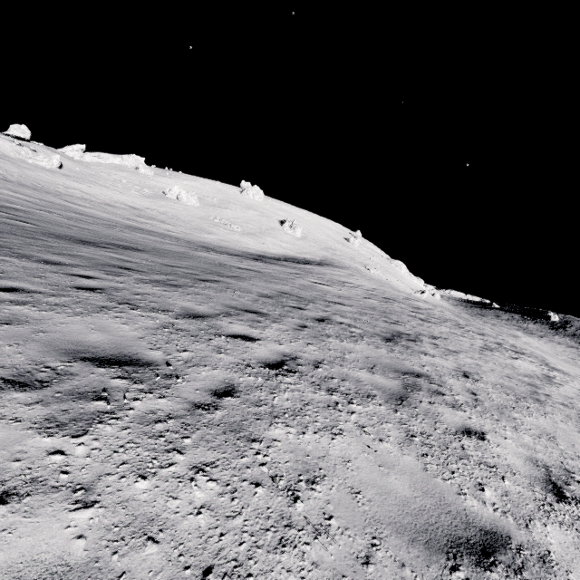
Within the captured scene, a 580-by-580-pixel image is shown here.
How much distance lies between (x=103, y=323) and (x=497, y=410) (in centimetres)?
754

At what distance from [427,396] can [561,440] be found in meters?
2.84

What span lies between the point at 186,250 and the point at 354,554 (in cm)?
1879

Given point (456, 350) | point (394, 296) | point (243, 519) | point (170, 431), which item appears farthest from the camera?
point (394, 296)

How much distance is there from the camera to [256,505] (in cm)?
225

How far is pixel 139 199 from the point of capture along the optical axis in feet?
161

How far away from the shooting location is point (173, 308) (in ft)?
19.7

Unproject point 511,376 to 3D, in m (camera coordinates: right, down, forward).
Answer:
(7.38, 2.88, 9.66)

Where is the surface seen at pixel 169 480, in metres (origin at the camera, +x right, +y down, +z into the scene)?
(-0.93, 1.46, 2.22)

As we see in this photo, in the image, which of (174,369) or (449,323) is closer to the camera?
(174,369)

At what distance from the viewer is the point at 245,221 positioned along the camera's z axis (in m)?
62.2

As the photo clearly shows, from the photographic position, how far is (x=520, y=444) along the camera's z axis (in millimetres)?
4805

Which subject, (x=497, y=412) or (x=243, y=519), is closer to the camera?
(x=243, y=519)

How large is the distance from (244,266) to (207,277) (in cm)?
698

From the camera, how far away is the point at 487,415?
217 inches

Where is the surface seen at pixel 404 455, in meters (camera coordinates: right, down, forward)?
(1.37, 1.97, 3.46)

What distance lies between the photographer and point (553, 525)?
3.12 metres

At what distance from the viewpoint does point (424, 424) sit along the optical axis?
171 inches

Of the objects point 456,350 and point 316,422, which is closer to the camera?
point 316,422

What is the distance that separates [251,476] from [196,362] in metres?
1.96

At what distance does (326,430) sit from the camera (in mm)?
3465

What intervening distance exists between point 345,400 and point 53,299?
16.4ft

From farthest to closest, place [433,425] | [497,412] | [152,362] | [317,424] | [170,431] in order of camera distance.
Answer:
[497,412]
[433,425]
[152,362]
[317,424]
[170,431]
